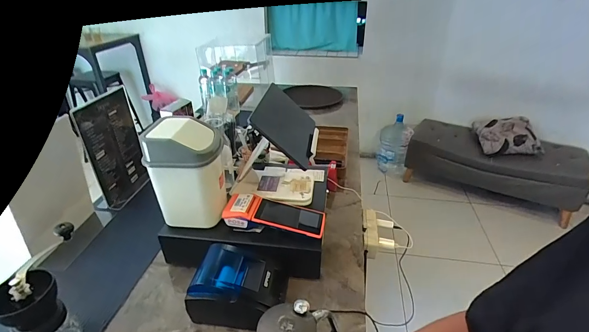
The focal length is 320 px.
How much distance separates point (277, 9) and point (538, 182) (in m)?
2.097

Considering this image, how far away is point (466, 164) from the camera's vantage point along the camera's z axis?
92.71 inches

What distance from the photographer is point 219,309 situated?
58.5cm

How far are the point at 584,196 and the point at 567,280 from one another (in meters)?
2.639

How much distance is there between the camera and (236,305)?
1.890ft

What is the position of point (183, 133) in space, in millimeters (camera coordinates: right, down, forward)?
(-222, -65, 636)

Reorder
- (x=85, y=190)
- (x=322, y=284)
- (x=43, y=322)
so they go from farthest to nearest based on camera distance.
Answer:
(x=85, y=190), (x=322, y=284), (x=43, y=322)

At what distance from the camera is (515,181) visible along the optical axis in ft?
7.380

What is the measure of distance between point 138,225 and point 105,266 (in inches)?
4.86

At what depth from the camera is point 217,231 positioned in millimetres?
688

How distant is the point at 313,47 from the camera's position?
2105mm

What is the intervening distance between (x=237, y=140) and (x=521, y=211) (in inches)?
86.90

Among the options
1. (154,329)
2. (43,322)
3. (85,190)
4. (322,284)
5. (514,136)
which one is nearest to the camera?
(43,322)

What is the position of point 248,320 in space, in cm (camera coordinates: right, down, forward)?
(-8.5, 28.7, 58.9)

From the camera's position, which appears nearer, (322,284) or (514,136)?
(322,284)

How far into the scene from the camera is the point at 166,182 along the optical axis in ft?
2.047

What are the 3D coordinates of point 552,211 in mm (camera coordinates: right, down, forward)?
(1780, 312, 2196)

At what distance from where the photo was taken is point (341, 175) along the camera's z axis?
3.388ft

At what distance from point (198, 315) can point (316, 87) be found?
4.292 ft

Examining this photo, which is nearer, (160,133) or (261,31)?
(160,133)

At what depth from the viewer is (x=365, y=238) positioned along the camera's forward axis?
0.842 meters

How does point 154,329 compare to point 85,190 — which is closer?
point 154,329

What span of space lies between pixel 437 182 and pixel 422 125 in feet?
1.682
